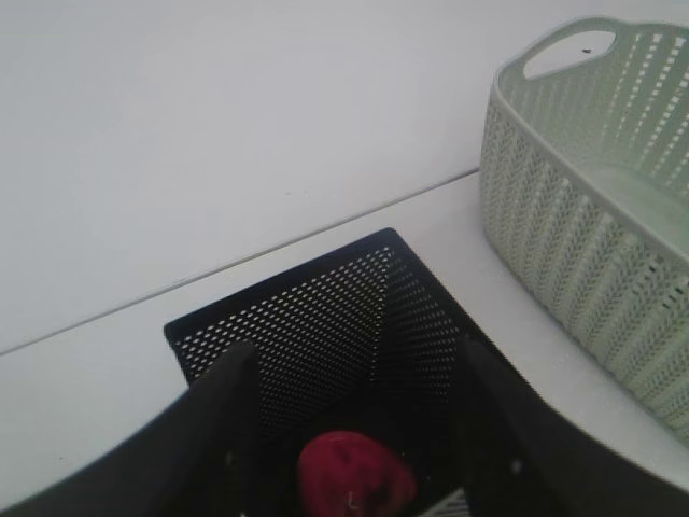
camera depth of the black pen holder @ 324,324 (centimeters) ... 17
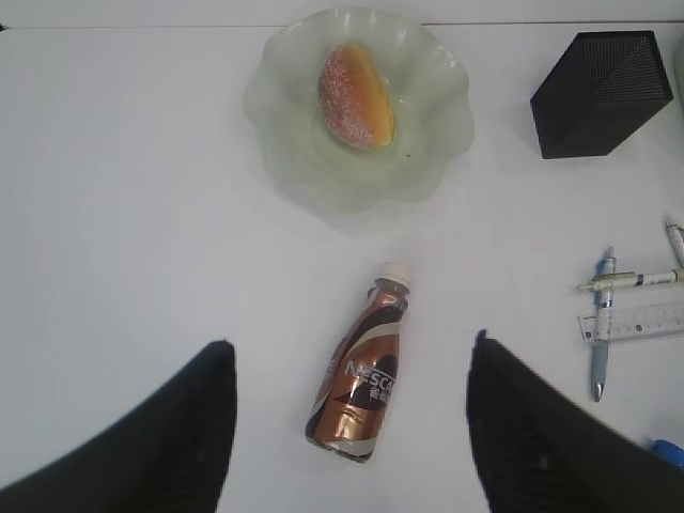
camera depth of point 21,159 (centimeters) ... 52
